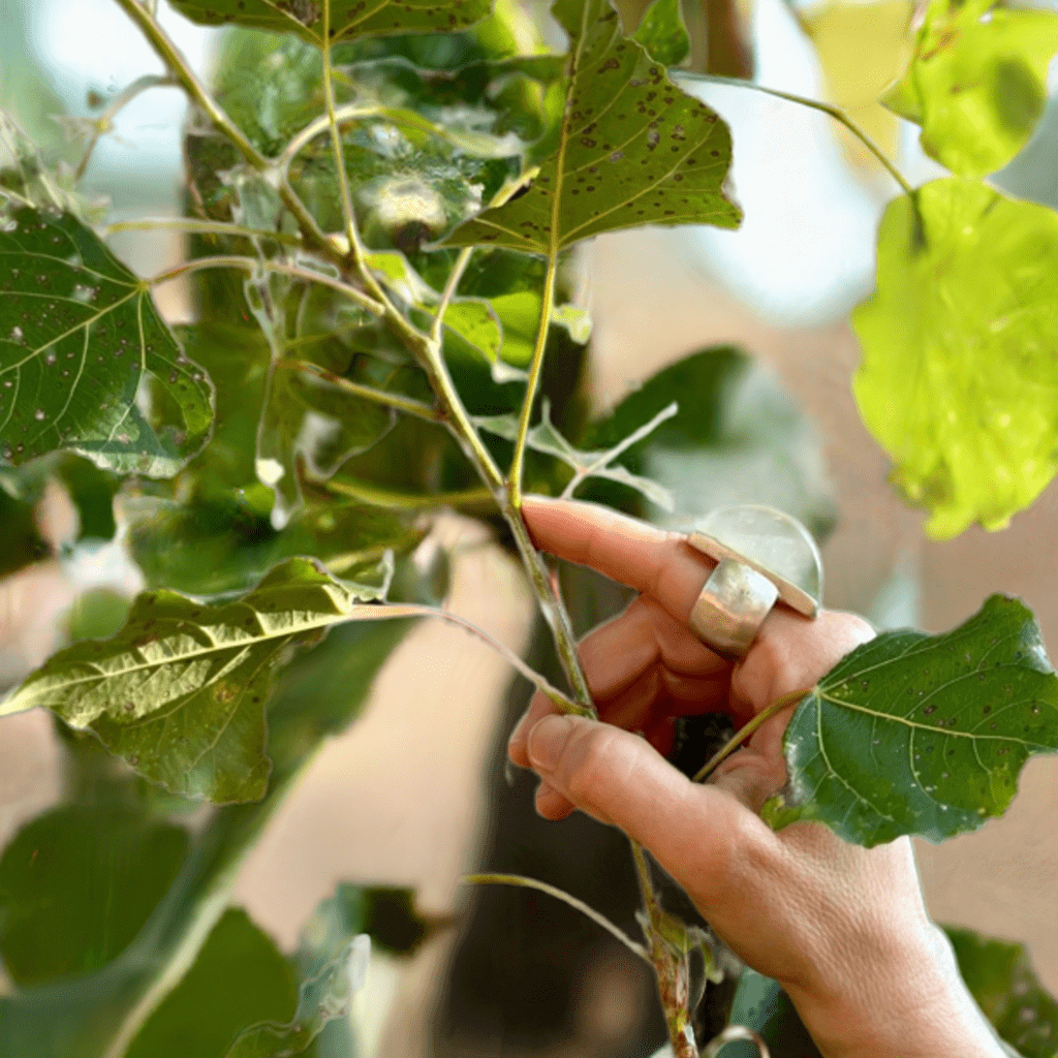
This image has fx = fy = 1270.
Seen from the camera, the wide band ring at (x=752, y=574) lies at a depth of 30.0 centimetres.
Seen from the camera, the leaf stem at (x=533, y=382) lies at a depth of 29.2 centimetres.
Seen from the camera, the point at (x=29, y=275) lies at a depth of 26.7 centimetres.
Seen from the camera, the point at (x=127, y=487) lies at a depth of 34.8 centimetres.
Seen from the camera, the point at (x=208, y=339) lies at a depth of 34.4 centimetres.
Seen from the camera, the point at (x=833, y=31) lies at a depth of 37.5 centimetres.
